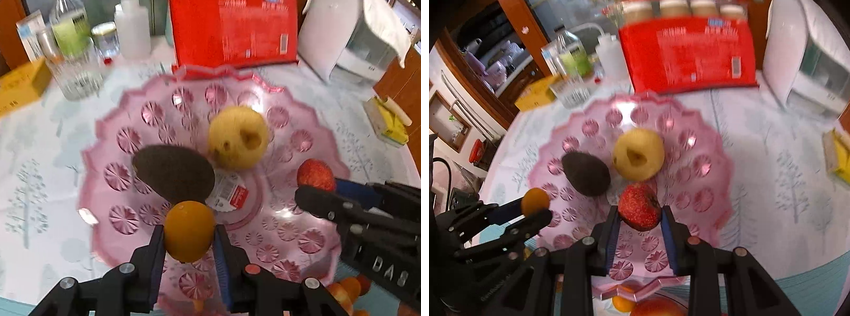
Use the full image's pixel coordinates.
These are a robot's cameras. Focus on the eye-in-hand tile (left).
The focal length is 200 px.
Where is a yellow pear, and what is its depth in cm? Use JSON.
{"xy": [239, 146], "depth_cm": 18.9}
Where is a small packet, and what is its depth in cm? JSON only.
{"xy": [228, 193], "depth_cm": 22.3}
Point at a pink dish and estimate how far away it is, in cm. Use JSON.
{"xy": [310, 130], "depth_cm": 20.4}
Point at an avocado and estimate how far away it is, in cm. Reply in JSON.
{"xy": [175, 177], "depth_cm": 17.3}
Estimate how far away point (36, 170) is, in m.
0.228
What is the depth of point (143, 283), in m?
0.072
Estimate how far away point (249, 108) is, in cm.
19.1
